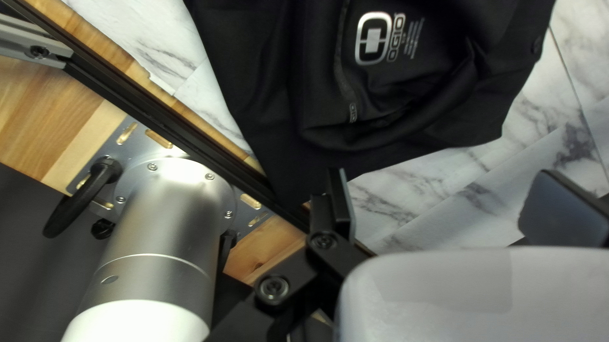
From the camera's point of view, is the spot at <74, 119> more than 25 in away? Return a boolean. false
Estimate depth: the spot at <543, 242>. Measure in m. 0.136 m
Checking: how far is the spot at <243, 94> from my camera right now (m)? 0.286 m
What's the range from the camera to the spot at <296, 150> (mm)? 326 mm
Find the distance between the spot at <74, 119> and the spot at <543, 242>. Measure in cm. 35.5 cm
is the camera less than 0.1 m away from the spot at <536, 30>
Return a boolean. false
